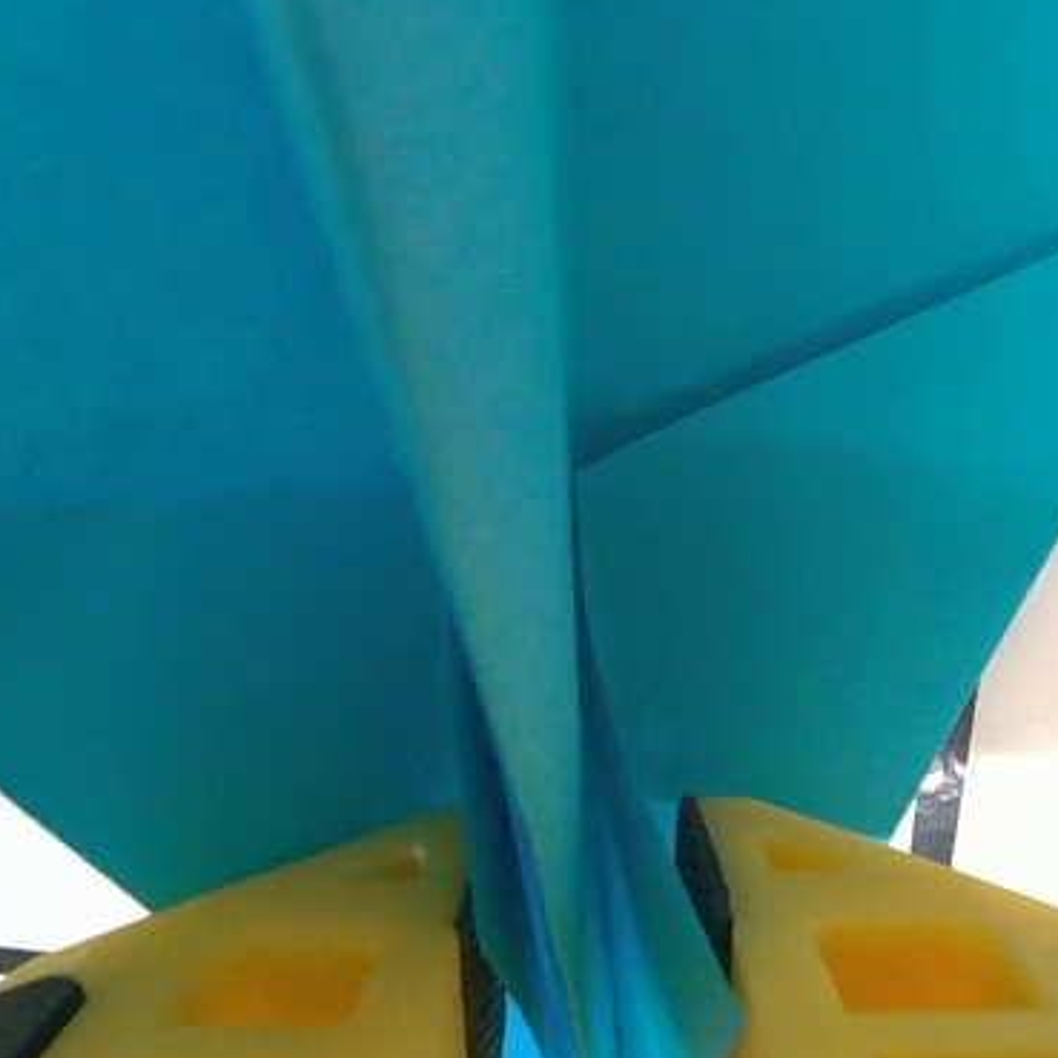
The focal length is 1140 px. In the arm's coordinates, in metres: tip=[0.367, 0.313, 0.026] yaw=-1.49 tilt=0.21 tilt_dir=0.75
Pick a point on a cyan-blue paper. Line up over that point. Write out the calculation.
Cyan-blue paper: pixel (729, 273)
Where the gripper would land: (591, 860)
Gap right in the image ≈ 0.010 m
Gap up in the image ≈ 0.048 m
Image right, in the arm's axes = (cos(yaw), sin(yaw)) = (cos(-1.49), sin(-1.49)) = (0.081, -0.997)
Image up, in the arm's axes = (-sin(yaw), cos(yaw)) = (0.997, 0.081)
Move = gap right × image right + gap up × image up = 0.010 × (0.081, -0.997) + 0.048 × (0.997, 0.081) = (0.049, -0.006) m
Goal = tip + move = (0.367, 0.313) + (0.049, -0.006) = (0.416, 0.307) m
Distance to move = √(0.049² + (-0.006)²) = 0.049 m
Lined up already (within 0.02 m)? 0.049 ≥ 0.02, so no
